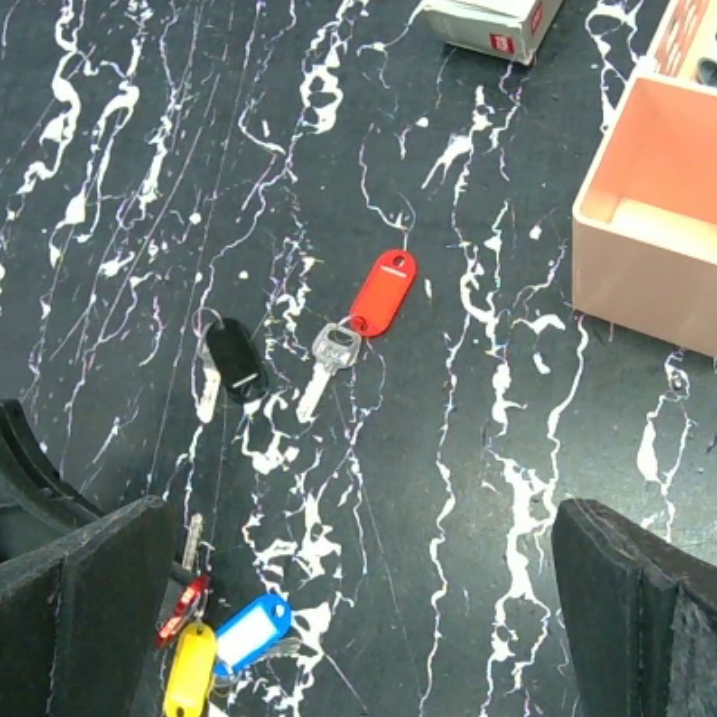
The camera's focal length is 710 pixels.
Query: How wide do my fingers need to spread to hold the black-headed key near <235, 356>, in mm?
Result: 23 mm
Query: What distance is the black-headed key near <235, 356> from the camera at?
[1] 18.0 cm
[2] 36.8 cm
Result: [2] 36.8 cm
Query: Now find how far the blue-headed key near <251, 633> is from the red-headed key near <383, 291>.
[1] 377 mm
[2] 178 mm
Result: [2] 178 mm
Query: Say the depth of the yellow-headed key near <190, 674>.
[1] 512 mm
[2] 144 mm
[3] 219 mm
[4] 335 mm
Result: [4] 335 mm
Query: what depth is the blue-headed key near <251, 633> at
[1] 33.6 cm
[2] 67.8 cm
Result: [1] 33.6 cm
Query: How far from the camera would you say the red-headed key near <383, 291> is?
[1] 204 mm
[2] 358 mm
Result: [2] 358 mm
